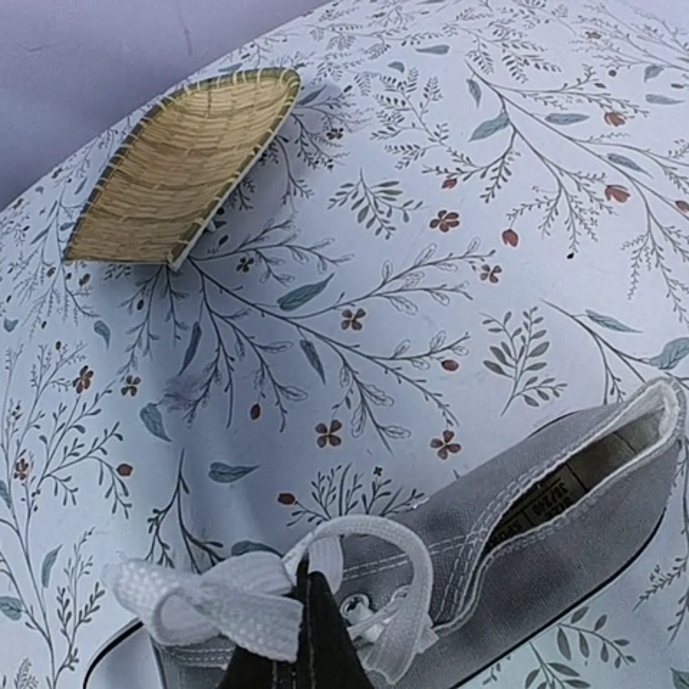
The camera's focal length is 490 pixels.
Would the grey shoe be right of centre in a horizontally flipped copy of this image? No.
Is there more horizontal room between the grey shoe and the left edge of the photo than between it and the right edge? Yes.
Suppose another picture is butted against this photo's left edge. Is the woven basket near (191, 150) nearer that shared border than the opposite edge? Yes.
